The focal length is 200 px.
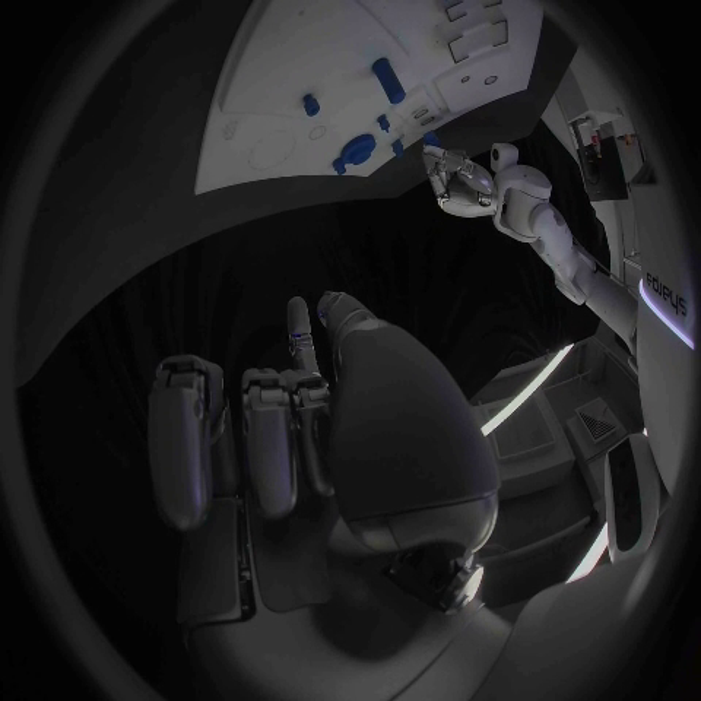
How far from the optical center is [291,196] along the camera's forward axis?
0.346m

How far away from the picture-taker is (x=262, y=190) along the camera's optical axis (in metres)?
0.269

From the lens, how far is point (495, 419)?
54.85 inches

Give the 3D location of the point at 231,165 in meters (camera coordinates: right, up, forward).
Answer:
(-0.136, 0.175, 0.169)

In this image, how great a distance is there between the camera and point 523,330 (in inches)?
40.27

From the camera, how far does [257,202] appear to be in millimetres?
295

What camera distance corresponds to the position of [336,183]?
0.393 metres

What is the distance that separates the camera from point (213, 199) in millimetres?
210

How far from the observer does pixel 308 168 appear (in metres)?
0.275

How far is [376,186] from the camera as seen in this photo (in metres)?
0.533
